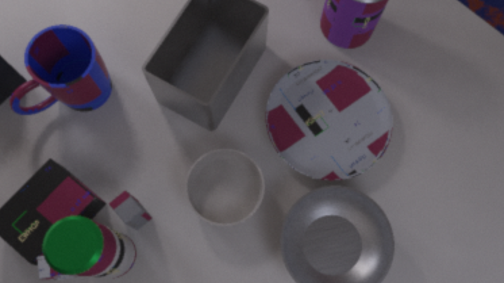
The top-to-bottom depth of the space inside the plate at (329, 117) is 1.2 cm.
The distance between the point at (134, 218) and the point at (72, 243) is 9.6 cm.
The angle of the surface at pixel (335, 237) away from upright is 90°.
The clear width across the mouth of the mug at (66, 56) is 6.9 cm.
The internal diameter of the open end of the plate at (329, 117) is 16.1 cm.
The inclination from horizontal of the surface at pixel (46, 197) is 0°.
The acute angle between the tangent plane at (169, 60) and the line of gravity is 0°.
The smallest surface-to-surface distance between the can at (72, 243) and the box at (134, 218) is 1.2 cm.
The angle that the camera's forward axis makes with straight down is 18°.
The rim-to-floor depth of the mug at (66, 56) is 7.3 cm.
